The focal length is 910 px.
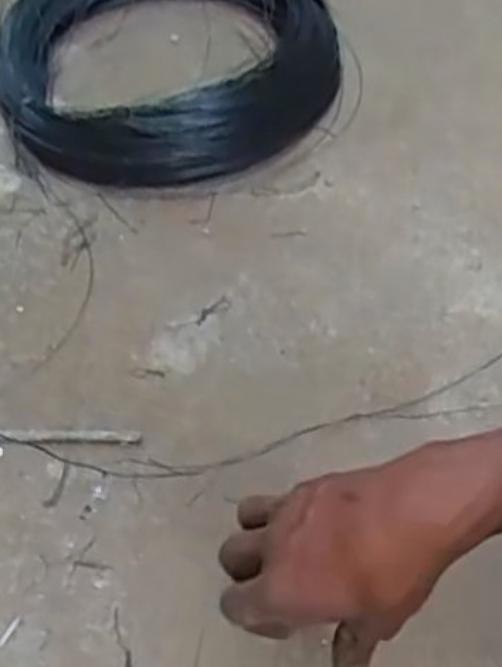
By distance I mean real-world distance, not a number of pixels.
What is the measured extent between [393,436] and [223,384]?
0.434ft

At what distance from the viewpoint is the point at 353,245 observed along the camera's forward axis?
749 millimetres

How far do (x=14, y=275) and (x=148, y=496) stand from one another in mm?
236

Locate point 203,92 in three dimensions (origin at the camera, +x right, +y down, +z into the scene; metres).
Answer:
(-0.037, -0.184, 0.761)

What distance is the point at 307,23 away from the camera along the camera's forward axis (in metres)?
0.869

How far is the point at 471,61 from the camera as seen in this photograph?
3.032ft

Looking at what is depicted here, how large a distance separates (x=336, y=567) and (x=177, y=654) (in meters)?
0.205

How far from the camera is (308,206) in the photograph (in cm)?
78.9

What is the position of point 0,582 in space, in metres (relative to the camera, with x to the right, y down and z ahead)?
(-0.165, 0.164, 0.585)

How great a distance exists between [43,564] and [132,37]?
526 mm

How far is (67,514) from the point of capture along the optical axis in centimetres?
61.6

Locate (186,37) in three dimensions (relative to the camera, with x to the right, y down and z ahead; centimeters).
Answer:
(-5.9, -26.6, 89.9)

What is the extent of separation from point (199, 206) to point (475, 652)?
43.2 cm

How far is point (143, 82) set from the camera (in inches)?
35.36

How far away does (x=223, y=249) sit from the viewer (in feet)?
2.490

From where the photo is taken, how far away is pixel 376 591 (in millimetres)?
382

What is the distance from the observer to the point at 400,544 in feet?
1.237
